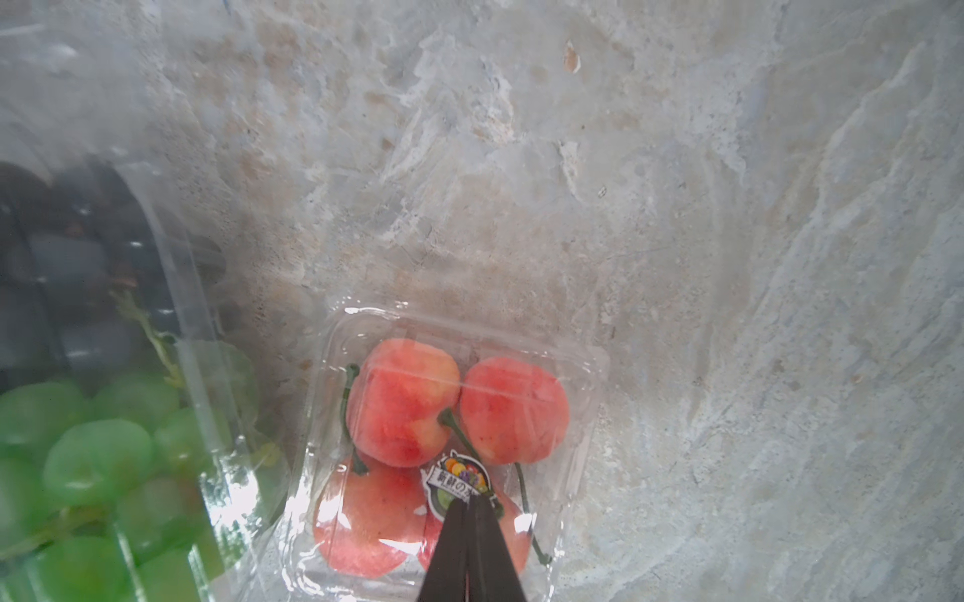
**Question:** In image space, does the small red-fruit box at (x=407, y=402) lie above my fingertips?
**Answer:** Yep.

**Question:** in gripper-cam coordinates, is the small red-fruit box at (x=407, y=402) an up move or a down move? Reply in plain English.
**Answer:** To point right at the small red-fruit box at (x=407, y=402), the image-frame shift for the gripper is up.

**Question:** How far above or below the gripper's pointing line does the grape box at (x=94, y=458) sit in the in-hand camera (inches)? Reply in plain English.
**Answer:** In the gripper frame, the vertical correction needed to align with the grape box at (x=94, y=458) is 0.9 inches up.

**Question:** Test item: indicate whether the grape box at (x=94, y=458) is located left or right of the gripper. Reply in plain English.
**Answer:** Relative to the end effector, the grape box at (x=94, y=458) falls on the left.

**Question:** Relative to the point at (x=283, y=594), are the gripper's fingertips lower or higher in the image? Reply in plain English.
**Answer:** In the image, the gripper's fingertips appear higher than the point at (x=283, y=594).

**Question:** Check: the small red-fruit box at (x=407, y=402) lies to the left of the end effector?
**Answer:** Yep.

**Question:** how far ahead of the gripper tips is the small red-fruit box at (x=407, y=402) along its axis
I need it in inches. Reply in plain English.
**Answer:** Measured along the approach axis, the fingertips are short of the small red-fruit box at (x=407, y=402) by 1.2 inches.

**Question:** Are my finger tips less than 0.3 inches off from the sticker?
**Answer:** Nope.

